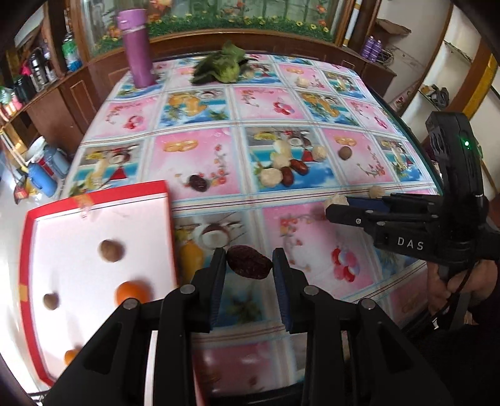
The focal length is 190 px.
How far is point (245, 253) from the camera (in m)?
0.118
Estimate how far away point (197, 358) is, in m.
0.139
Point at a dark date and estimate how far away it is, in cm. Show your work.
Location: (248, 261)
Endpoints: (227, 249), (267, 275)
Size in the image = √((267 − 227)² + (275 − 249)²) = 48 px
True size ≈ 3.1 cm
Distance from the camera = focal length × true size / size in the image = 190 × 3.1 / 48 = 12.3 cm
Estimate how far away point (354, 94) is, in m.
0.440
